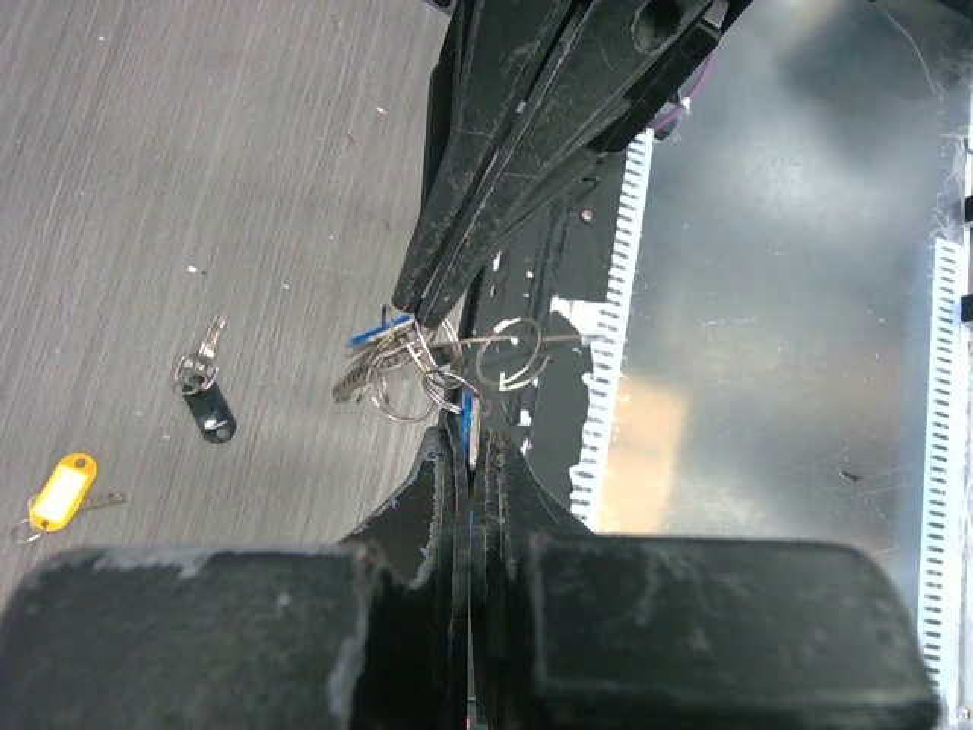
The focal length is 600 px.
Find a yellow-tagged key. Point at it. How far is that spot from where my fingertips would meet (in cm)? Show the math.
Where the fingertips would meet: pixel (474, 441), depth: about 14.9 cm
Yellow-tagged key: pixel (58, 501), depth: about 35.9 cm
Forward = object depth - fingertip depth = 35.9 - 14.9 = 21.0 cm
Right of the fingertips: about -25.8 cm
Down from the fingertips: about 6.3 cm
Distance = sqrt(forward^2 + right^2 + down^2) = sqrt(21.0^2 + (-25.8)^2 + 6.3^2) = 33.9 cm
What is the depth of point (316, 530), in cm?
40.5
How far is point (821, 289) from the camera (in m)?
0.557
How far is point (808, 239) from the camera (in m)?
0.561
